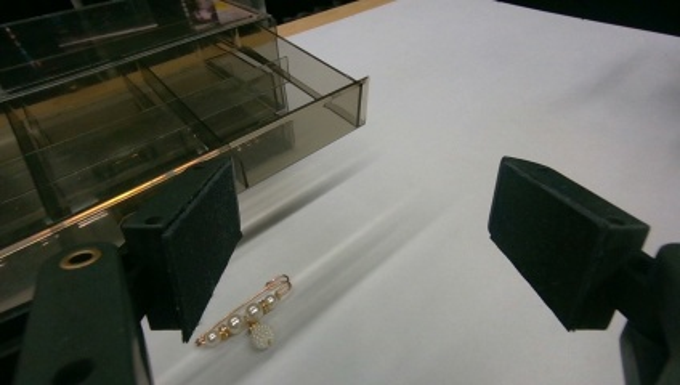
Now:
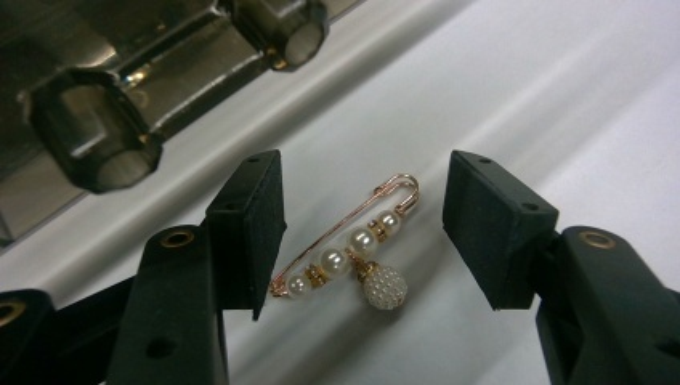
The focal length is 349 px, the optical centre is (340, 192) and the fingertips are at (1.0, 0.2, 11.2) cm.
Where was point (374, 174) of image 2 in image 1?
[268, 276]
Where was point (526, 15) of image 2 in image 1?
[364, 192]
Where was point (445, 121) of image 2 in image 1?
[311, 247]
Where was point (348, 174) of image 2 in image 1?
[253, 276]
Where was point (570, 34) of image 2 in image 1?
[385, 203]
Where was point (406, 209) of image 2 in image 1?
[282, 295]
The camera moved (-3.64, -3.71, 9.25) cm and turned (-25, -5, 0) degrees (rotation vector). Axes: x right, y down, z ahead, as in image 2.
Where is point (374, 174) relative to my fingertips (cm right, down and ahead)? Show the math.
Match in image 1: (268, 276)
Lens distortion: small
With the camera's turn undone = (268, 276) rotated by (25, 5, 0) degrees = (300, 121)
Shift in x = 300 - 374 = -74 px
Pixels from centre = 300 - 340 = -40 px
Depth = (focal length · move right - pixels from centre · move ahead) / shift = (349 · (-3.64) - (-40) · 9.25) / (-74) = (-1270.36 - (-370)) / (-74) = -900.36 / (-74) = 12.2 cm
Right of the camera = (x - centre x) · depth / focal length = (374 - 340) · 12.2 / 349 = 1.2 cm
Down from the camera = (y - centre y) · depth / focal length = (174 - 192) · 12.2 / 349 = -0.6 cm
Offset = (right, down, depth) - fingertips = (1.2, -0.6, 12.2) - (1.0, 0.2, 11.2) = (0.2, -0.8, 1.0) cm
Between the fingers? maybe
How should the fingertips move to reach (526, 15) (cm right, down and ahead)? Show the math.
Match in image 1: (364, 192)
Lens distortion: small
With the camera's turn undone = (364, 192) rotated by (25, 5, 0) degrees = (400, 28)
Shift in x = 400 - 526 = -126 px
Pixels from centre = 400 - 340 = 60 px
Depth = (focal length · move right - pixels from centre · move ahead) / shift = (349 · (-3.64) - 60 · 9.25) / (-126) = (-1270.36 - 555) / (-126) = -1825.36 / (-126) = 14.5 cm
Right of the camera ≈ 7.9 cm
Down from the camera ≈ -7.5 cm
Offset = (right, down, depth) - fingertips = (7.9, -7.5, 14.5) - (1.0, 0.2, 11.2) = (6.9, -7.7, 3.3) cm
Between the fingers? no
